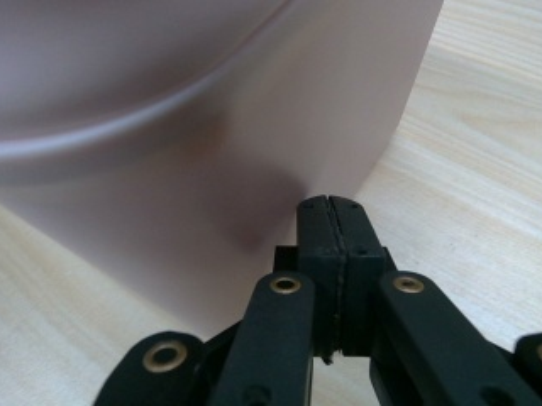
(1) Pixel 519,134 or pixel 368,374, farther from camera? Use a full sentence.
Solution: Comparing pixel 368,374 and pixel 519,134, the more distant object is pixel 519,134.
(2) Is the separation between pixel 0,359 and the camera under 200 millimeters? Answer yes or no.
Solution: Yes.
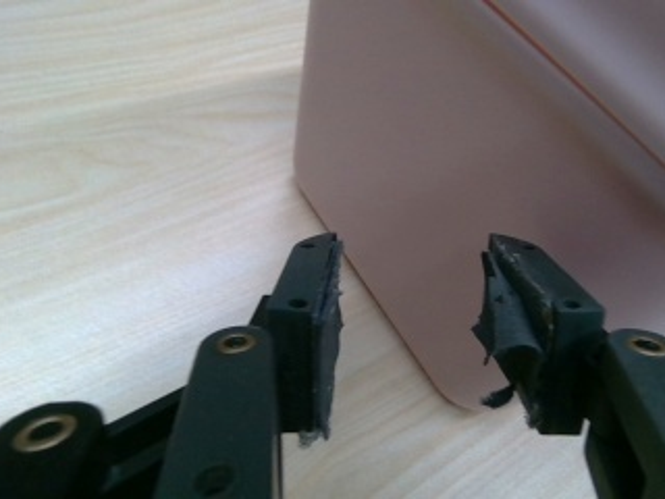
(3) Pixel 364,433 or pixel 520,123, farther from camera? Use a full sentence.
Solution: Comparing pixel 520,123 and pixel 364,433, the more distant object is pixel 364,433.
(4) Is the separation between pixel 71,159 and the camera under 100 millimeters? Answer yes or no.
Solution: No.
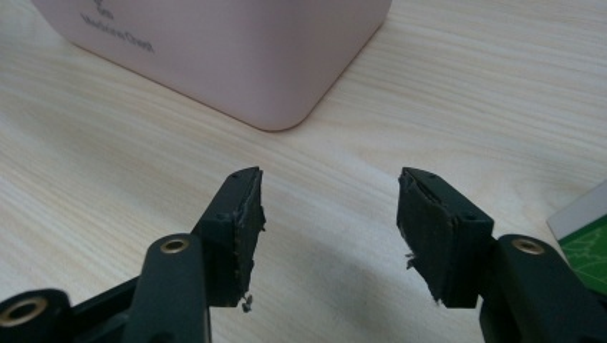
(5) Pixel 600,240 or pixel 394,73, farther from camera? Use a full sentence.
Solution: Comparing pixel 394,73 and pixel 600,240, the more distant object is pixel 394,73.
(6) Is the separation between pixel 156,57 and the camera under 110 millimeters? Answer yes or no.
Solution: No.
